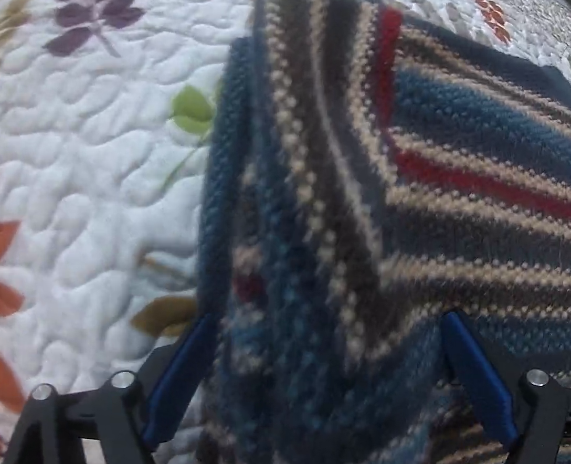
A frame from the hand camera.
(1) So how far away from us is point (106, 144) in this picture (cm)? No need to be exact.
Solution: From where the picture was taken, point (106, 144) is about 13 cm away.
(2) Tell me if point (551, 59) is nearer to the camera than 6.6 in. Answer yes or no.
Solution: No
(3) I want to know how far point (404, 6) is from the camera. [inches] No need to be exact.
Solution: The depth of point (404, 6) is 8 in.
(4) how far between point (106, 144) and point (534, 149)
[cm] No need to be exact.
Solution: The segment joining point (106, 144) and point (534, 149) has a length of 20 cm.
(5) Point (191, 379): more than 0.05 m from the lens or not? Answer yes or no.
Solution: Yes
